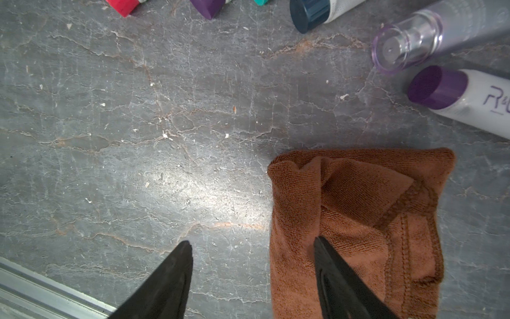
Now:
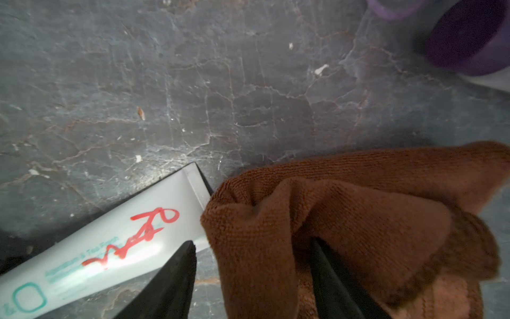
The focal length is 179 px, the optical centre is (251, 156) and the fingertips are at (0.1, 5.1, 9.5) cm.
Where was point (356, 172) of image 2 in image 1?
[361, 158]
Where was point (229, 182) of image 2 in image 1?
[281, 155]
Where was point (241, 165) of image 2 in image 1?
[288, 148]
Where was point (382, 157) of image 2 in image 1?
[377, 151]
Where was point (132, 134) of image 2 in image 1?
[226, 120]
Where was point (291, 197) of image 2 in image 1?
[321, 164]
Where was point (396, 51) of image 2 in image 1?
[391, 91]
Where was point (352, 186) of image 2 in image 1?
[357, 161]
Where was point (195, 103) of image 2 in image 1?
[266, 107]
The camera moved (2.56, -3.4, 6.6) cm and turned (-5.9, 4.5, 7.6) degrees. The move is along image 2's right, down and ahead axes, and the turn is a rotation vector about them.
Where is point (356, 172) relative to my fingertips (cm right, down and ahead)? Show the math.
Match in image 1: (361, 158)
Lens distortion: small
With the camera's turn undone = (361, 158) rotated by (5.9, -4.5, -7.6) degrees = (341, 127)
Shift in y = 127 − 172 = -45 px
Pixels from centre = 127 − 156 = -29 px
Depth = (focal length × move down − pixels from centre × move ahead) ÷ shift = (179 × (-3.4) − (-29) × 6.6) ÷ (-45) = (-608.6 − (-191.4)) ÷ (-45) = -417.2 ÷ (-45) = 9.3 cm
Right of the camera = (x − centre x) × depth ÷ focal length = (356 − 251) × 9.3 ÷ 179 = 5.5 cm
Down from the camera = (y − centre y) × depth ÷ focal length = (172 − 156) × 9.3 ÷ 179 = 0.8 cm
From the fingertips = (right, down, depth) − fingertips = (5.5, 0.8, 9.3) − (0.1, 5.1, 9.5) = (5.4, -4.3, -0.2) cm
Between the fingers? no
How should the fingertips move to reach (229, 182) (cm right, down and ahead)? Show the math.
Match in image 1: (281, 155)
Lens distortion: small
With the camera's turn undone = (281, 155) rotated by (5.9, -4.5, -7.6) degrees = (265, 134)
Shift in y = 134 − 182 = -48 px
Pixels from centre = 134 − 156 = -22 px
Depth = (focal length × move down − pixels from centre × move ahead) ÷ shift = (179 × (-3.4) − (-22) × 6.6) ÷ (-48) = (-608.6 − (-145.2)) ÷ (-48) = -463.4 ÷ (-48) = 9.7 cm
Right of the camera = (x − centre x) × depth ÷ focal length = (229 − 251) × 9.7 ÷ 179 = -1.2 cm
Down from the camera = (y − centre y) × depth ÷ focal length = (182 − 156) × 9.7 ÷ 179 = 1.4 cm
From the fingertips = (right, down, depth) − fingertips = (-1.2, 1.4, 9.7) − (0.1, 5.1, 9.5) = (-1.3, -3.7, 0.2) cm
Between the fingers? no
